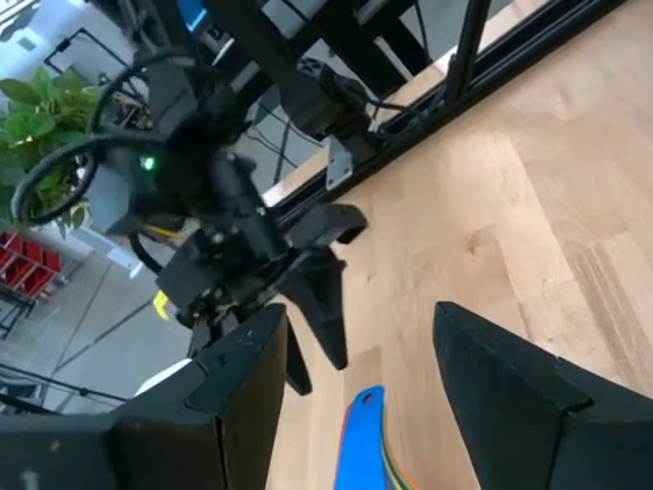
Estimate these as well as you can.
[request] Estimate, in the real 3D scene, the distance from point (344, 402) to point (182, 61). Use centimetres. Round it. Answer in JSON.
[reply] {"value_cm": 34}
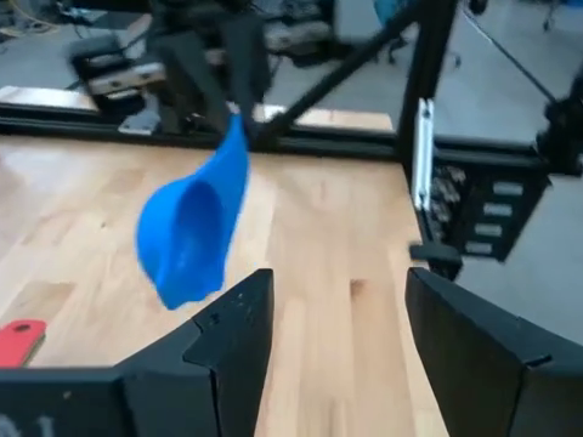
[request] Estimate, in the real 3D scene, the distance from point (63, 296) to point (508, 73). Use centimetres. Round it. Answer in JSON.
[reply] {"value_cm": 427}
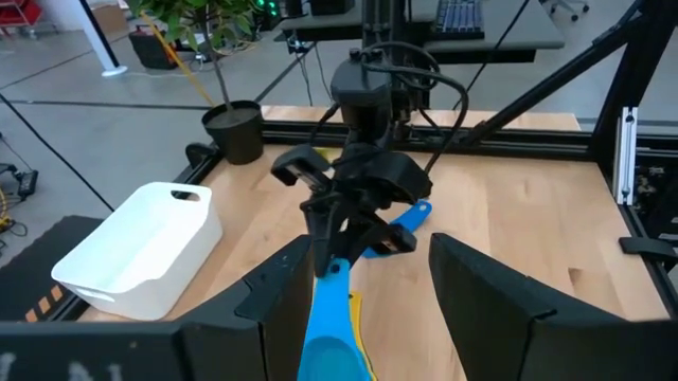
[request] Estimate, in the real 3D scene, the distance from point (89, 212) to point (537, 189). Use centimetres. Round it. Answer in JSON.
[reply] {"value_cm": 246}
